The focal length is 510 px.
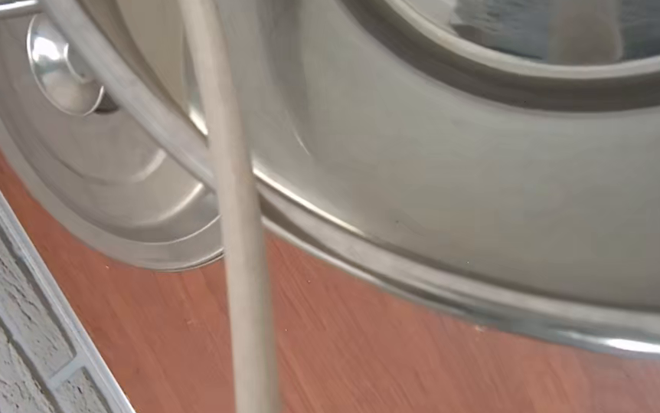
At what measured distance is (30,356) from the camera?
17.20 inches

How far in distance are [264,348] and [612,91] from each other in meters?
0.189

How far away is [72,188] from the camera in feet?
1.182

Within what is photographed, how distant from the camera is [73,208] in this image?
0.367 meters

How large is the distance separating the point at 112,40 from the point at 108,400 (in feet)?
1.565

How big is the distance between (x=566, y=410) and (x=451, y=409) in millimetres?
61

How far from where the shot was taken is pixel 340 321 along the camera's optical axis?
0.321m

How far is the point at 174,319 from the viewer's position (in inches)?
14.50

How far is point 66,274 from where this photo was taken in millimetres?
402

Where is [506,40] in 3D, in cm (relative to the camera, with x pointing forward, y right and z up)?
(22.6, 6.9, 6.1)

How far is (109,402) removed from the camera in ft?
1.600

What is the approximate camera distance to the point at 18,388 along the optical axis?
0.417 metres

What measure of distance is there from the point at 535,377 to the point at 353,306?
4.12 inches

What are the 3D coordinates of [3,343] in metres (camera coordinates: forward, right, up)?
(0.419, -0.293, -0.114)

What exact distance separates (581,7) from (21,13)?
19.4cm

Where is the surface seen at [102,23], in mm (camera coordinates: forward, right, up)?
(104, -47, 35)

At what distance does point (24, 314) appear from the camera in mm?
445
